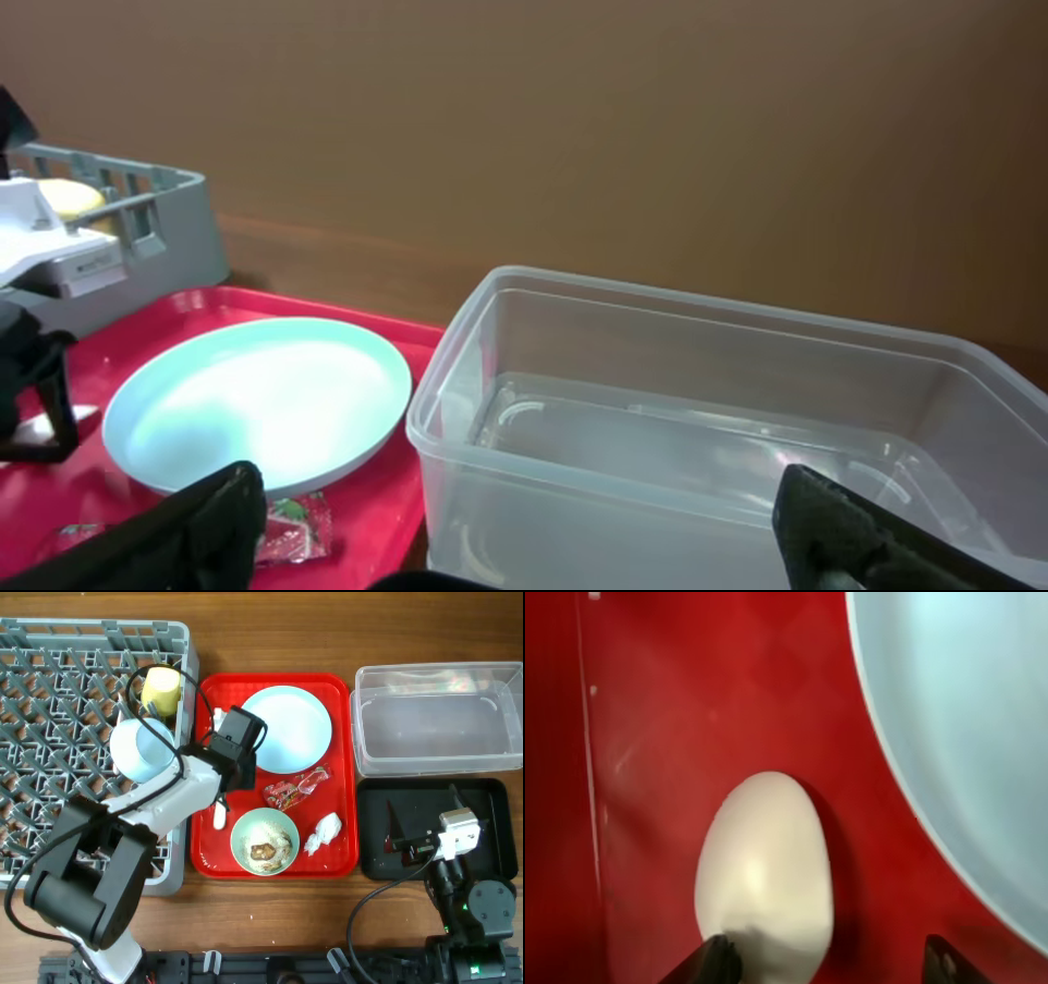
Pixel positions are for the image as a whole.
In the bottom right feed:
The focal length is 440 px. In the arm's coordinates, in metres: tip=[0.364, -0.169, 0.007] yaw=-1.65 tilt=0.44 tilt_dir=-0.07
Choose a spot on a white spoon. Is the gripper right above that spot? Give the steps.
White spoon: at (766, 883)
Spot straight below the gripper: (826, 958)
Offset right in the image ≈ -0.013 m
Offset up in the image ≈ 0.017 m
Image right, in the arm's axes = (cos(yaw), sin(yaw)) = (cos(-1.65), sin(-1.65)) = (-0.079, -0.997)
Image up, in the arm's axes = (-sin(yaw), cos(yaw)) = (0.997, -0.079)
Move = offset right · image right + offset up · image up = -0.013 · (-0.079, -0.997) + 0.017 · (0.997, -0.079) = (0.018, 0.012) m
New position = tip + move = (0.364, -0.169) + (0.018, 0.012) = (0.382, -0.157) m
Length of the move = √(0.018² + 0.012²) = 0.022 m
Lined up (within 0.02 m)? 0.022 ≥ 0.02, so no
